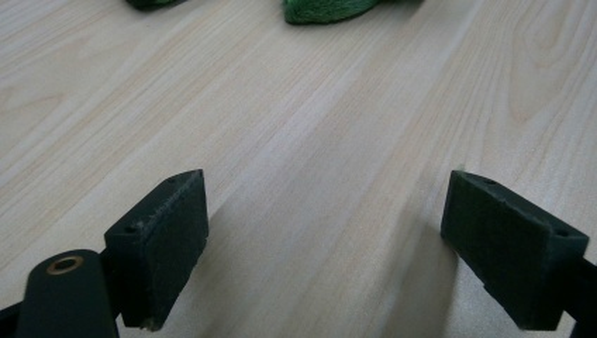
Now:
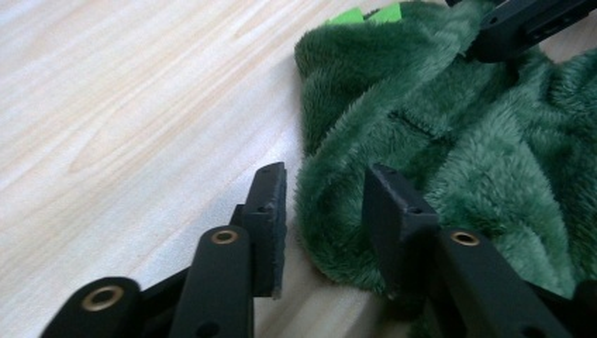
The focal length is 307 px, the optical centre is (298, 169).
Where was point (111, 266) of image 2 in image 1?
out of view
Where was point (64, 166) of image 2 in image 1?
out of view
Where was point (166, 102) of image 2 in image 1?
out of view
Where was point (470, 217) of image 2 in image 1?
out of view
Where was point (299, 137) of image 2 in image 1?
out of view
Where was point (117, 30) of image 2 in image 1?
out of view
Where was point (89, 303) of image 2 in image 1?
on the gripper
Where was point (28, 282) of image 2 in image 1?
out of view
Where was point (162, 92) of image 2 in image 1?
out of view
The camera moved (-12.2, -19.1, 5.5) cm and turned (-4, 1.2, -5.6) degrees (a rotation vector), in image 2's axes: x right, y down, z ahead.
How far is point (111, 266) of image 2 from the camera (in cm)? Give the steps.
Match in image 1: out of view, so can't triangulate
Depth ≈ 11.2 cm
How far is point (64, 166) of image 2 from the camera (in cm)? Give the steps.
Match in image 1: out of view, so can't triangulate
Depth ≈ 12.7 cm
